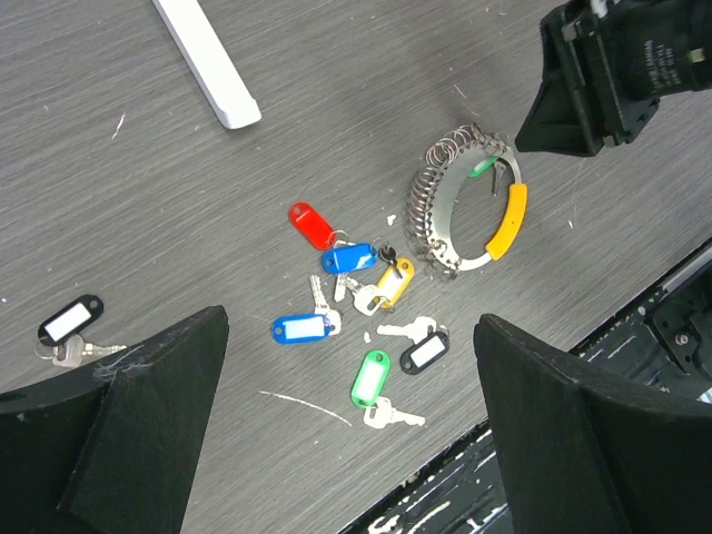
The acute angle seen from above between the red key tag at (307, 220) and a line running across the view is 44°.
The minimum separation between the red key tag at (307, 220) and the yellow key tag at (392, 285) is 50 millimetres.
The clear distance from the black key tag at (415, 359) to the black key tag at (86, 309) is 237 millimetres.
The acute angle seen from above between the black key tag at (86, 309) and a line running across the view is 40°.
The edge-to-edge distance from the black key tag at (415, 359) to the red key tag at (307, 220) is 108 millimetres.
